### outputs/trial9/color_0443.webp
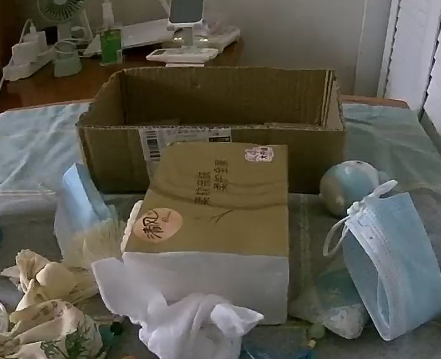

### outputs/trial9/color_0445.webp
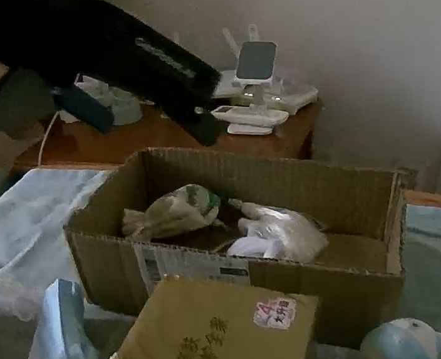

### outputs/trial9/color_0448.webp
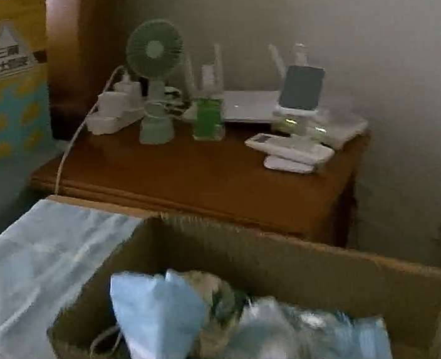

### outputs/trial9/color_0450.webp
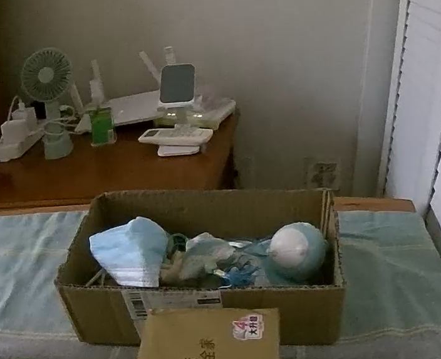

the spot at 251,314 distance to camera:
31 cm.
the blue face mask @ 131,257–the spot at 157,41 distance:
76 cm.
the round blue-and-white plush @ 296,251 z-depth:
36 cm.
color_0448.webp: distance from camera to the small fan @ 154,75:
78 cm.
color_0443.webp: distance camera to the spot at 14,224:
40 cm.
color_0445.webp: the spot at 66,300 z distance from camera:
29 cm.
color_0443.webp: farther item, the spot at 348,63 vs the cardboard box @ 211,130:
The spot at 348,63.
